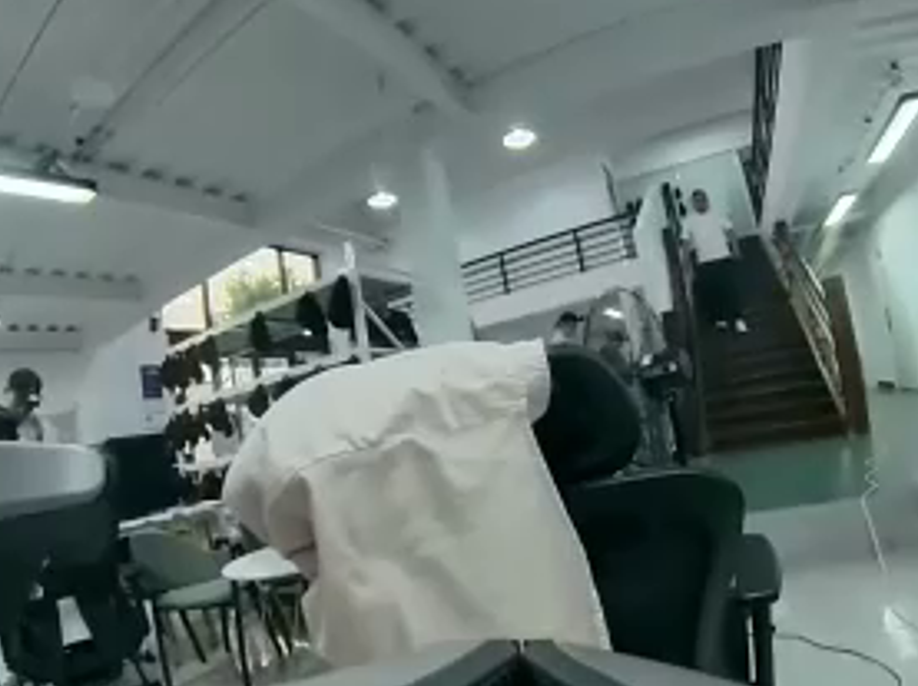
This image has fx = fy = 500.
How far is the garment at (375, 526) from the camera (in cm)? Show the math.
Real span ≈ 22.6 cm
Opposite edges: (278, 548), (553, 487)
Span in the image = sqrt((553 - 278)^2 + (548 - 487)^2) = 282 px
Distance from the camera = focal length * real span / span in the image = 500 * 22.6 / 282 = 40.1 cm
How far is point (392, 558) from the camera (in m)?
0.359
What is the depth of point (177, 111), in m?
2.172
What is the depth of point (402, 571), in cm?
36.1
